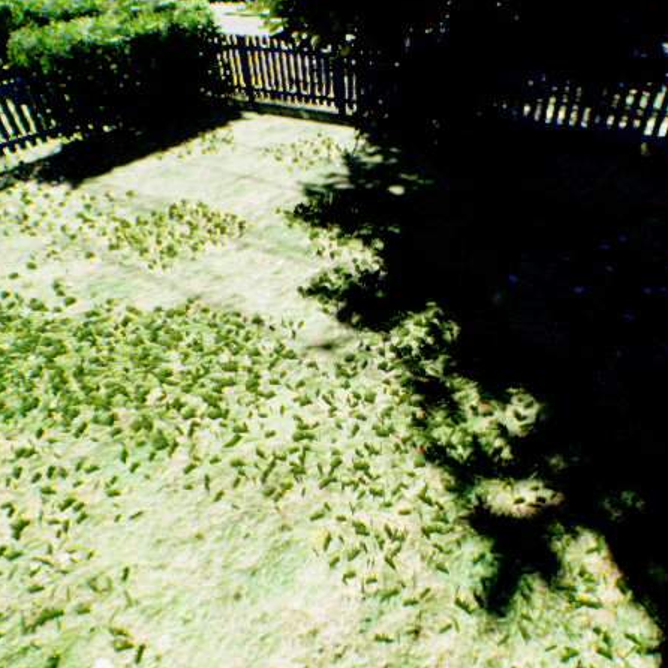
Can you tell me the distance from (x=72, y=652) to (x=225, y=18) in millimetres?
28069

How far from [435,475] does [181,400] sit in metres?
2.05

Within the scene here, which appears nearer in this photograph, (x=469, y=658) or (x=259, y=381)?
(x=469, y=658)

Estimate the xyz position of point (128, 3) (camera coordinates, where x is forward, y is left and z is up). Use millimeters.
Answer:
(10785, 4443, 7150)

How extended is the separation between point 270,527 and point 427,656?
1154 mm

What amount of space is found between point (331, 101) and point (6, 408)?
343 inches

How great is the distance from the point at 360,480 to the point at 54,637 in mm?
1901

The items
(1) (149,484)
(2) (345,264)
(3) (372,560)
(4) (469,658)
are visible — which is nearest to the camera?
(4) (469,658)

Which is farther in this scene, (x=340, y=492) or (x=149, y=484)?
(x=149, y=484)

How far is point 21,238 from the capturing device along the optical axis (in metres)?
6.41

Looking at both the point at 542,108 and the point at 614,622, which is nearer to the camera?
the point at 614,622

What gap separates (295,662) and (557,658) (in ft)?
4.36

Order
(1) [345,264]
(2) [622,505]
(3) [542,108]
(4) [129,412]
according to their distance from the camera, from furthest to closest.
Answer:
(3) [542,108], (1) [345,264], (4) [129,412], (2) [622,505]

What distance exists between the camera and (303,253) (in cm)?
568

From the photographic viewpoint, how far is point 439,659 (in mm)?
2373

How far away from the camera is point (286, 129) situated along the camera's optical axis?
9520 mm

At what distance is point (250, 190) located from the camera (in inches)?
285

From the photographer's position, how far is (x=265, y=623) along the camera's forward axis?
257 cm

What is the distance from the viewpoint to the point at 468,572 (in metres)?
2.69

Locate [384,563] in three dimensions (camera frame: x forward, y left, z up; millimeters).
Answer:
(2774, -299, -1354)

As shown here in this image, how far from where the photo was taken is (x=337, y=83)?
9819 mm

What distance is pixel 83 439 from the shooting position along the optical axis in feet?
12.1

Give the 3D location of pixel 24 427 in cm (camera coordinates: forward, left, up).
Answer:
(378, 238, -73)
